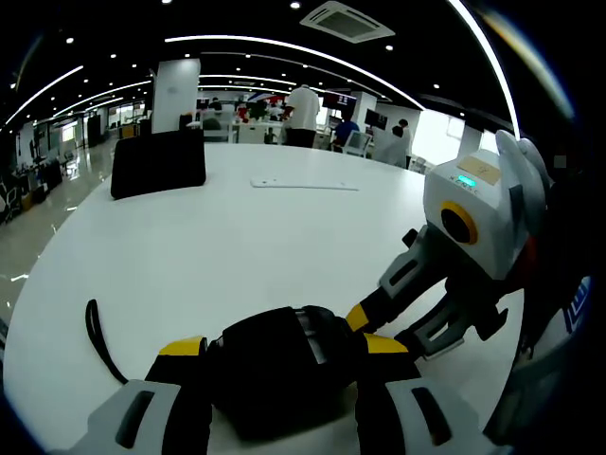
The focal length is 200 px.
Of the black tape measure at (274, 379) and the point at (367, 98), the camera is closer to the black tape measure at (274, 379).
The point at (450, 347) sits 0.09 metres from the camera.
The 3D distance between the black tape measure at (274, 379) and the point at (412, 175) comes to 1.41 metres.
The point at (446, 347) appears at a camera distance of 0.09 metres.
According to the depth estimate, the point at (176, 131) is 0.36 metres from the camera.
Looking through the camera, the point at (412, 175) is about 1.12 metres away.
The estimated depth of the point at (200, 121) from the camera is 2.35 metres.
